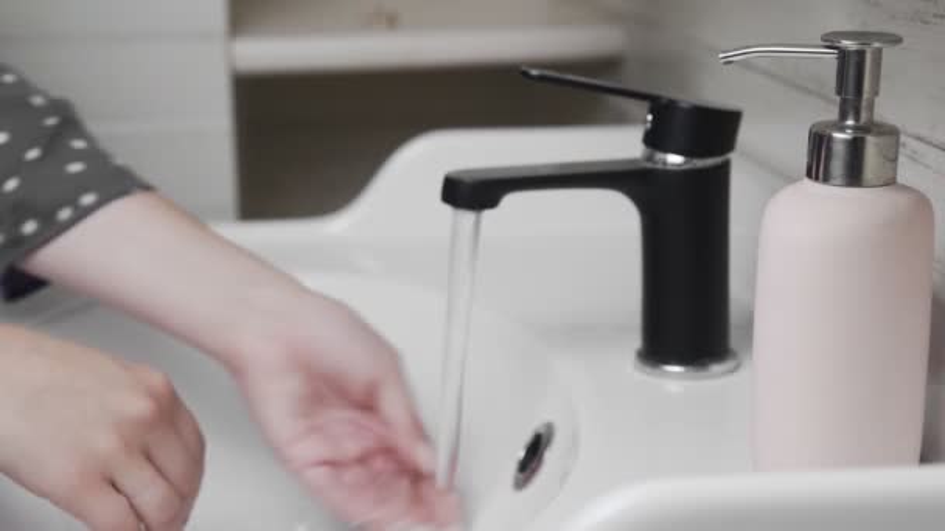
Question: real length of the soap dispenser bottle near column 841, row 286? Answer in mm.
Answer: It's about 173 millimetres long.

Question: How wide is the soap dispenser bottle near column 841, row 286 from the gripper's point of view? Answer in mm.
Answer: The soap dispenser bottle near column 841, row 286: about 68 millimetres.

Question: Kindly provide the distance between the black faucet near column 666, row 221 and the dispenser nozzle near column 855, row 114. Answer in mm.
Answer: About 157 millimetres.

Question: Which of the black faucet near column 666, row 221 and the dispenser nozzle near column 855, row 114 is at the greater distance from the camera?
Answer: That's the black faucet.

